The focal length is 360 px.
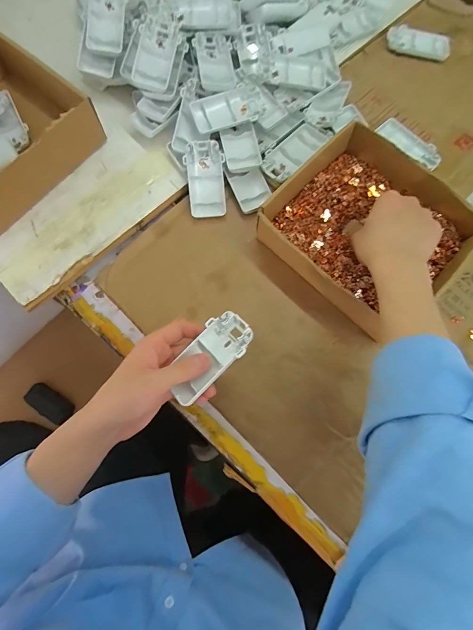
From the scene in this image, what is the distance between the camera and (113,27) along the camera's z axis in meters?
0.473

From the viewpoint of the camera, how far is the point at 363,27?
0.548 metres

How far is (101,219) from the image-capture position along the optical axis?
46.3 centimetres

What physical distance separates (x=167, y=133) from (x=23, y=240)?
23.6cm

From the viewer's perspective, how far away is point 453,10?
1.896 feet

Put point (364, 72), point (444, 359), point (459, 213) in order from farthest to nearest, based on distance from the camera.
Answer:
point (364, 72), point (459, 213), point (444, 359)

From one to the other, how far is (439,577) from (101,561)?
410 millimetres

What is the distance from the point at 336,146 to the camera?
1.452ft

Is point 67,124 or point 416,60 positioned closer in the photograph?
point 67,124

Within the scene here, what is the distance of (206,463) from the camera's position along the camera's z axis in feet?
3.463

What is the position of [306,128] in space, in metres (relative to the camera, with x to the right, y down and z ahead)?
(0.096, -0.253, 0.486)

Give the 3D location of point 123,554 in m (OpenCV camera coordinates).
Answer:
(-0.144, 0.304, 0.453)

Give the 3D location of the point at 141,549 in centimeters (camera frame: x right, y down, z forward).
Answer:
(-12.3, 30.3, 46.2)

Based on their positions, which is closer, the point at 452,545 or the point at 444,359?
the point at 452,545

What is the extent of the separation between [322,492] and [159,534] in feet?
0.789

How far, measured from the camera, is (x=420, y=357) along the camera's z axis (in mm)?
265

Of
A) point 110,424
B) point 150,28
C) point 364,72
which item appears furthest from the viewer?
point 364,72

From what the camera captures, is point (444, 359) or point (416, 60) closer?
point (444, 359)

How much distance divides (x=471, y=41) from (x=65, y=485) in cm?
82.1

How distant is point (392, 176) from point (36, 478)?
0.507 metres

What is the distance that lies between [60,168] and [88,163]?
0.047m

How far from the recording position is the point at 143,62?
1.509 ft

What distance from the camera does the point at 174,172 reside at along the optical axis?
0.484 metres
